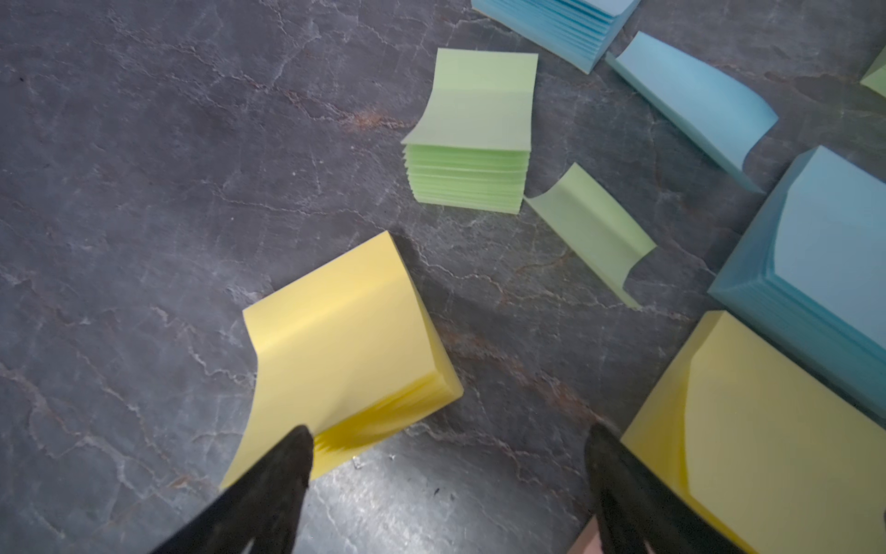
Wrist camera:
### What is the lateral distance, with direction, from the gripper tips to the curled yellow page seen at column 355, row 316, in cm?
left by 4 centimetres

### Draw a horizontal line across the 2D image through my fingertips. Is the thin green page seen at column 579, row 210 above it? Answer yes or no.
yes

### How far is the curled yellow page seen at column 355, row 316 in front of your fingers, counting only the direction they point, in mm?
around 50 millimetres

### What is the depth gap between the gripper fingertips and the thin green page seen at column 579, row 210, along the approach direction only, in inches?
around 3 inches

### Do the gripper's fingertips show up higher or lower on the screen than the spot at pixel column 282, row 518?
higher

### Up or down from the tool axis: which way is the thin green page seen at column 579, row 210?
up

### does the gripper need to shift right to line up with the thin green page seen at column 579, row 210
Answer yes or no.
yes

